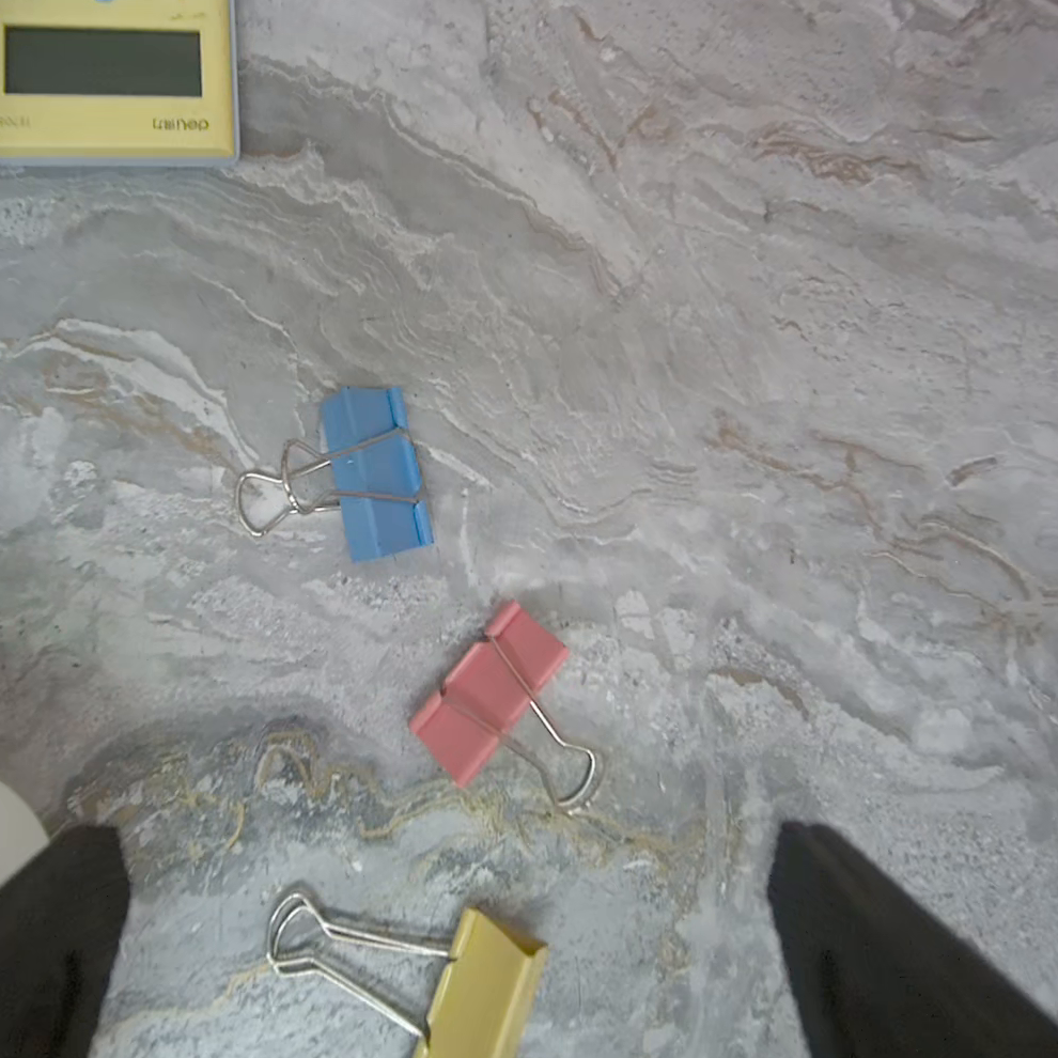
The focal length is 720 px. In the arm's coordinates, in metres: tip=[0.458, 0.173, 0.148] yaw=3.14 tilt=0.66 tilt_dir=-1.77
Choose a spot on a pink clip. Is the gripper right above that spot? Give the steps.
Pink clip: at (463, 722)
Going straight down, the gripper lands at: (391, 705)
Error right in the picture ≈ 0.021 m
Error up in the picture ≈ -0.003 m
Picture right, in the arm's axes = (cos(yaw), sin(yaw)) = (cos(3.14), sin(3.14)) = (-1.000, 0.002)
Picture up, in the arm's axes = (-sin(yaw), cos(yaw)) = (-0.002, -1.000)
Move = error right × picture right + error up × picture up = 0.021 × (-1.000, 0.002) + (-0.003) × (-0.002, -1.000) = (-0.021, 0.003) m
New position = tip + move = (0.458, 0.173) + (-0.021, 0.003) = (0.437, 0.176) m
Length of the move = √((-0.021)² + 0.003²) = 0.021 m
Lined up (within 0.02 m)? 0.021 ≥ 0.02, so no
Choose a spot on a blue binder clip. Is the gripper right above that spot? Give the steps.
Blue binder clip: at (370, 451)
Going straight down, the gripper lands at: (391, 705)
Error right in the picture ≈ -0.010 m
Error up in the picture ≈ 0.074 m
Picture right, in the arm's axes = (cos(yaw), sin(yaw)) = (cos(3.14), sin(3.14)) = (-1.000, 0.002)
Picture up, in the arm's axes = (-sin(yaw), cos(yaw)) = (-0.002, -1.000)
Move = error right × picture right + error up × picture up = -0.010 × (-1.000, 0.002) + 0.074 × (-0.002, -1.000) = (0.010, -0.074) m
New position = tip + move = (0.458, 0.173) + (0.010, -0.074) = (0.468, 0.099) m
Length of the move = √(0.010² + (-0.074)²) = 0.075 m
Lined up (within 0.02 m)? 0.075 ≥ 0.02, so no
